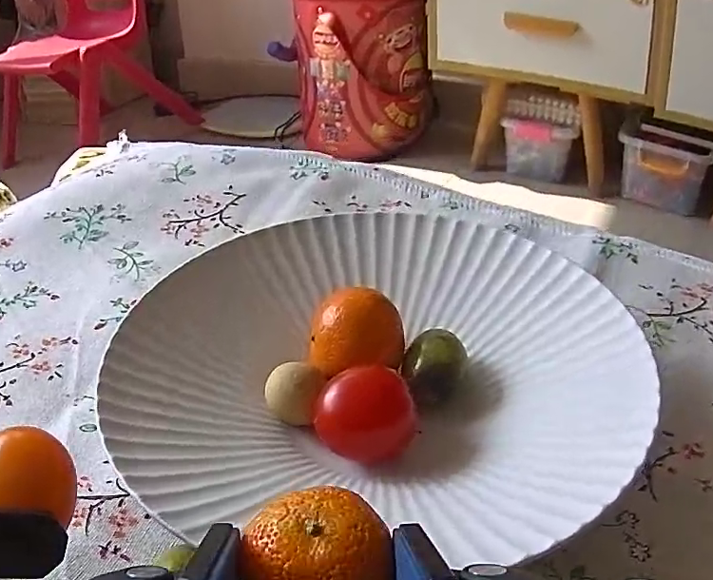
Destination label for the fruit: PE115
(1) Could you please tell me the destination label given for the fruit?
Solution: It is PE115.
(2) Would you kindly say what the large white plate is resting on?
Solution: The large white plate is resting on a table covered with a floral cloth.
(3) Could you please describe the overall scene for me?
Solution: A gripper holds an orange citrus fruit near a ridged dish on a flowery tablecloth, with some small round produce gathered in the dish. Behind the table are a reddish-pink chair, a decorated red container and a white cabinet with wooden legs. Sunlight falls across part of the room.
(4) what depth is pixel [410, 46] at
(in centimetres) Answer in JSON.
Solution: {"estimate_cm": 124.2}
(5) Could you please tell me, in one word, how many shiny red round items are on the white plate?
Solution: One
(6) What's the z-distance of the mandarin at [316, 562] from the camera in centimetres? Answer in JSON.
Solution: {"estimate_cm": 12.4}
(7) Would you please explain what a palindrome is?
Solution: A palindrome is a word or phrase that reads the same forwards and backwards, such as "level".
(8) Checking: how far is pixel [15, 93] from my camera right now in centimetres? Answer in JSON.
Solution: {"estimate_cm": 140.7}
